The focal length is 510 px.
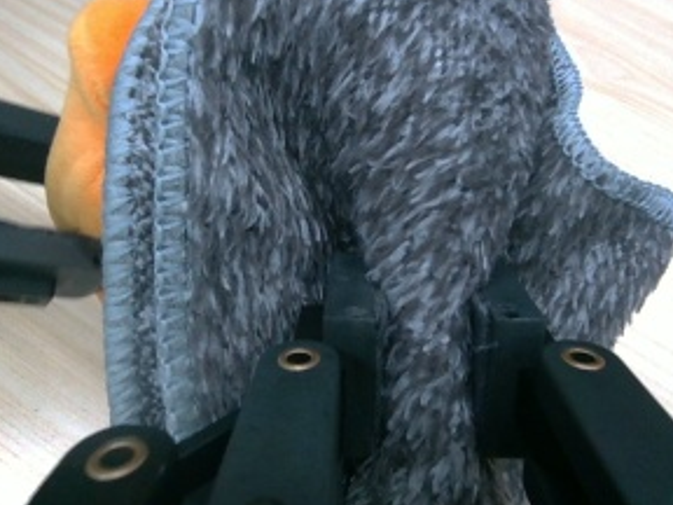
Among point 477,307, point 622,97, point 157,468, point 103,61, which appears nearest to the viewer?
point 157,468

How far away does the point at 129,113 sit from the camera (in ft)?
0.269

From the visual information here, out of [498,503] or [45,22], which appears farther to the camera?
[45,22]

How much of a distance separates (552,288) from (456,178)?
1.36 inches

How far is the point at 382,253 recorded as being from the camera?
8.3 centimetres

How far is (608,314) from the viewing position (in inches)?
3.90

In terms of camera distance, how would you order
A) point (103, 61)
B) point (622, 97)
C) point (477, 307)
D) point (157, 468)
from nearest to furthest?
point (157, 468)
point (477, 307)
point (103, 61)
point (622, 97)

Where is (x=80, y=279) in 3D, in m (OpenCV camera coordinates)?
(-0.060, 0.006, 0.122)

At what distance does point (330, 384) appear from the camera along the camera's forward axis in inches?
2.54

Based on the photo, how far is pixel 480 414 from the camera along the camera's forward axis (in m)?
0.078

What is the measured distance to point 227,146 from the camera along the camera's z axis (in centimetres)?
8.5

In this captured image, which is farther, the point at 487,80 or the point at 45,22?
the point at 45,22

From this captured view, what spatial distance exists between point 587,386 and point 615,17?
0.869ft

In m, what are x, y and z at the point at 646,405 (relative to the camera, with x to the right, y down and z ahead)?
(0.037, 0.018, 0.059)

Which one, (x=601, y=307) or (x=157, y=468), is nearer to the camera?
(x=157, y=468)

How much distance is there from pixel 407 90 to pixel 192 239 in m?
0.042

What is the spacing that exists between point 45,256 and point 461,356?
97 mm

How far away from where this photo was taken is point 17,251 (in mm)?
117

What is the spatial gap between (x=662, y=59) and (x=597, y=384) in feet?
0.832

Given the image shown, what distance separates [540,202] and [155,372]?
0.076m

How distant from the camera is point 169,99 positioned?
8.1 centimetres

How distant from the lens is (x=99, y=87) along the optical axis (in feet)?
0.322

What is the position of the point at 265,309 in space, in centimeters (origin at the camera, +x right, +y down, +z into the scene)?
(-1.2, 1.0, 8.9)
